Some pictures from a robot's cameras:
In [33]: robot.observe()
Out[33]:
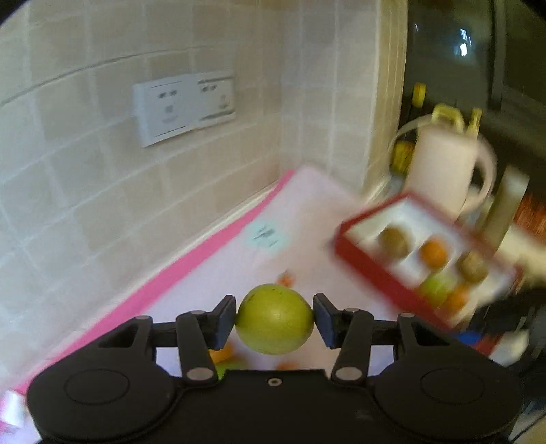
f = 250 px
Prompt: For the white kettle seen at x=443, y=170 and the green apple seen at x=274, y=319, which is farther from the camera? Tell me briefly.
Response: It would be the white kettle.

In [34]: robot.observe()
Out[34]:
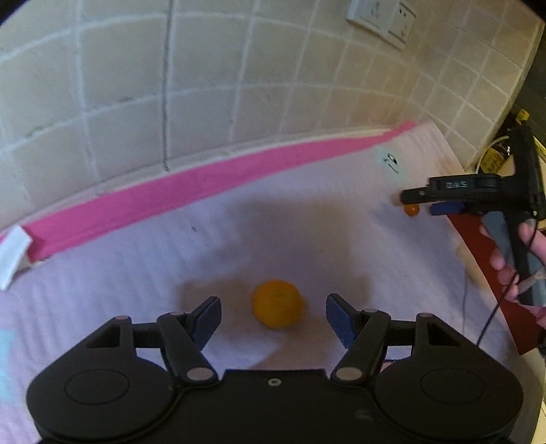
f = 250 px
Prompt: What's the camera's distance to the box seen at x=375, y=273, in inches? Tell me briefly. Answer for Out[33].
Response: Estimated at 13.7 inches.

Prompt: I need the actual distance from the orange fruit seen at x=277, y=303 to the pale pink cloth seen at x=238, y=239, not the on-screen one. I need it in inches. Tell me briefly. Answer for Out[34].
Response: approx 3.0 inches

